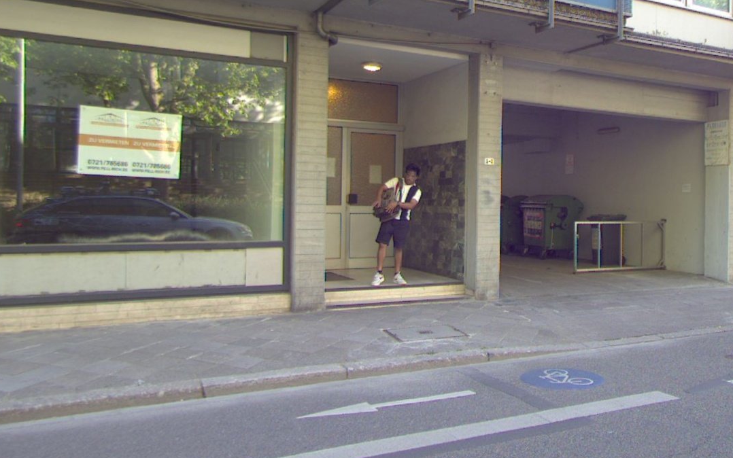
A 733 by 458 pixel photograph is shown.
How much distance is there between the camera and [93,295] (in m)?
7.77

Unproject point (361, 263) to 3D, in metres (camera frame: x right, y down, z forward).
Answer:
(-0.05, 0.55, 11.38)

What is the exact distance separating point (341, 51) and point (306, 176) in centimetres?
219

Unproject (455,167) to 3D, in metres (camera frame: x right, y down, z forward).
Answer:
(1.30, -0.86, 9.71)

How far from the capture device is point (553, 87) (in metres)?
10.4

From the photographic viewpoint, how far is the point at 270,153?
352 inches

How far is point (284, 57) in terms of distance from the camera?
8321mm

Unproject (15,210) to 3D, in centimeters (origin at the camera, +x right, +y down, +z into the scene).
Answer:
(-908, -50, 1938)

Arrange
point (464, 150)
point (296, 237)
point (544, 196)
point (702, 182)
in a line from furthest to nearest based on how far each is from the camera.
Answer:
point (544, 196), point (702, 182), point (464, 150), point (296, 237)

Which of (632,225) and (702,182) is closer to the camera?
(702,182)

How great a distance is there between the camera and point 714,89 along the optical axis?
11283mm

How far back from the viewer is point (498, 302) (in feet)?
29.5

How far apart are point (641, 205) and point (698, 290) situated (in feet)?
12.3

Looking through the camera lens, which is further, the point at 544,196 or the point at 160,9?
the point at 544,196

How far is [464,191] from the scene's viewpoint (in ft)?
31.2

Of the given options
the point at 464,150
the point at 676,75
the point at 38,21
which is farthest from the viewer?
the point at 676,75

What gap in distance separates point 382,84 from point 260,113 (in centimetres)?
331

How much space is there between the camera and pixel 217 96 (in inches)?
462

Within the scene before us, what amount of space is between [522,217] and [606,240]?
238cm

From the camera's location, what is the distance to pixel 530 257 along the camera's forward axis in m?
14.2

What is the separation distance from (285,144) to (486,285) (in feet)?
11.0

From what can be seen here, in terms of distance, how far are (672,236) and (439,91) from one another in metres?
5.90

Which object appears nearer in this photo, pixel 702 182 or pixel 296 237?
pixel 296 237
